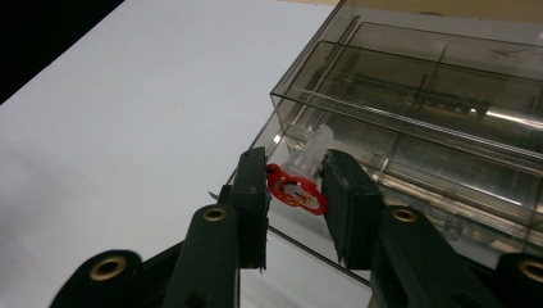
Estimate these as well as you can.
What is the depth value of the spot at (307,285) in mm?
210 millimeters
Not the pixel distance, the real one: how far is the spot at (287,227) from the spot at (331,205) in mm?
158 millimeters
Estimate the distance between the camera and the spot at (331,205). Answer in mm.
87 millimeters
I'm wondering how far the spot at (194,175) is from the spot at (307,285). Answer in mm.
155 millimeters
